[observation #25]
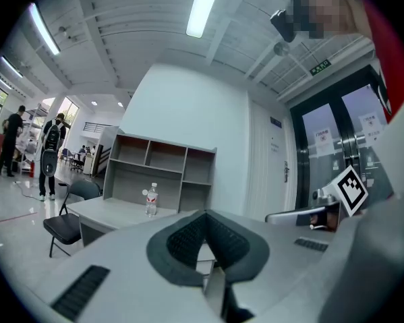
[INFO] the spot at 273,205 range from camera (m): 1.135
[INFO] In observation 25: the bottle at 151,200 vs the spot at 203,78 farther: spot at 203,78
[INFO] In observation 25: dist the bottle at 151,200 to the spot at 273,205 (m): 1.432
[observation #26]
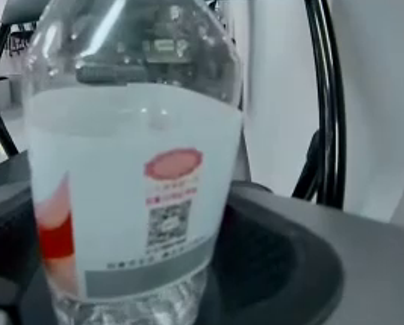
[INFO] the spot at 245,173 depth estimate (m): 0.980
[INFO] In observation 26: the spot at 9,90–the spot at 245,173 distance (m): 1.809
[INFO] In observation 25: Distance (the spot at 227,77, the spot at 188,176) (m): 1.519
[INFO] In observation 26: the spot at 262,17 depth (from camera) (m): 0.659
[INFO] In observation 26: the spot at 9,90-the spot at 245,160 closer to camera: spot at 245,160
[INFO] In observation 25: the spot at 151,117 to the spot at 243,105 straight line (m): 1.152
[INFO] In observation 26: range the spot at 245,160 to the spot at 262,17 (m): 0.579
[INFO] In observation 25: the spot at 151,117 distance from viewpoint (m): 0.888
